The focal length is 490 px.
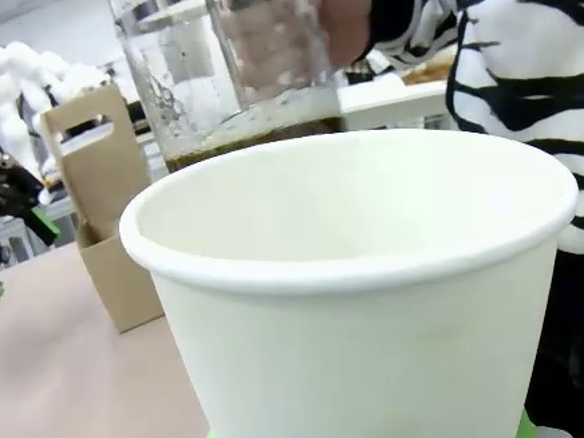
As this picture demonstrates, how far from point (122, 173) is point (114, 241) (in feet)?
0.344

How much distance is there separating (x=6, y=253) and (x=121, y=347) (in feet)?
7.079

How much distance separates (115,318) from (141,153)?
17.5 cm

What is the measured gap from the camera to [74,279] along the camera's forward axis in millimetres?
625

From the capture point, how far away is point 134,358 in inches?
15.75

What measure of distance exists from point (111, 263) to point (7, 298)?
32.4 centimetres

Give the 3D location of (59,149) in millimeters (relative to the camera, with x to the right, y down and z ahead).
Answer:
(-232, -73, 447)

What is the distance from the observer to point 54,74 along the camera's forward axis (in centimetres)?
206.8

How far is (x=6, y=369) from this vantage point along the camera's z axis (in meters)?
0.431

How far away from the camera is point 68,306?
542 millimetres

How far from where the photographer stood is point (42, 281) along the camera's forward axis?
64.7cm

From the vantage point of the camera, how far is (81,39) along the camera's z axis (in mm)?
5320

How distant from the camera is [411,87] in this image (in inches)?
65.78

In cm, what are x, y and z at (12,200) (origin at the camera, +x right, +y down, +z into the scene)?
(-27.2, -2.4, 42.2)

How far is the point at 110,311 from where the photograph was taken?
44.1 cm

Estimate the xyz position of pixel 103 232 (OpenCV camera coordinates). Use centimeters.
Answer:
(-20.7, 1.1, 50.9)

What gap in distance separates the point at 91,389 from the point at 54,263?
0.408 m

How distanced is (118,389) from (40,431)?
7.6cm
